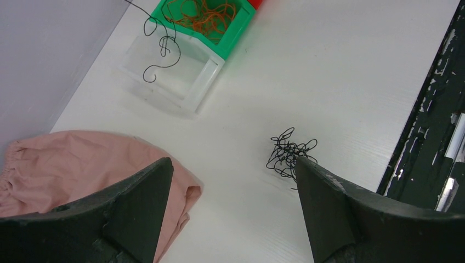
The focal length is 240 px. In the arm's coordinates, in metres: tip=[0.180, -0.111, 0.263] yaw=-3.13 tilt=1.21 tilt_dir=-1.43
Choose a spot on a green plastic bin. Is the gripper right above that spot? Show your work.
Green plastic bin: pixel (221, 49)
Spot straight below the gripper: (289, 188)
Offset right in the image ≈ -0.101 m
Offset up in the image ≈ 0.259 m
Image right, in the arm's axes = (cos(yaw), sin(yaw)) = (cos(-3.13), sin(-3.13)) = (-1.000, -0.012)
Image up, in the arm's axes = (-sin(yaw), cos(yaw)) = (0.012, -1.000)
Move = offset right × image right + offset up × image up = -0.101 × (-1.000, -0.012) + 0.259 × (0.012, -1.000) = (0.104, -0.258) m
Goal = tip + move = (0.180, -0.111) + (0.104, -0.258) = (0.284, -0.369) m
Distance to move = √(0.104² + (-0.258)²) = 0.278 m
Lined up (within 0.02 m)? 0.278 ≥ 0.02, so no
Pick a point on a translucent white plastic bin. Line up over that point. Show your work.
Translucent white plastic bin: pixel (183, 81)
Spot straight below the gripper: (289, 188)
Offset right in the image ≈ -0.204 m
Offset up in the image ≈ 0.229 m
Image right, in the arm's axes = (cos(yaw), sin(yaw)) = (cos(-3.13), sin(-3.13)) = (-1.000, -0.012)
Image up, in the arm's axes = (-sin(yaw), cos(yaw)) = (0.012, -1.000)
Move = offset right × image right + offset up × image up = -0.204 × (-1.000, -0.012) + 0.229 × (0.012, -1.000) = (0.207, -0.227) m
Goal = tip + move = (0.180, -0.111) + (0.207, -0.227) = (0.387, -0.338) m
Distance to move = √(0.207² + (-0.227)²) = 0.307 m
Lined up to begin with (within 0.02 m)? 0.307 ≥ 0.02, so no
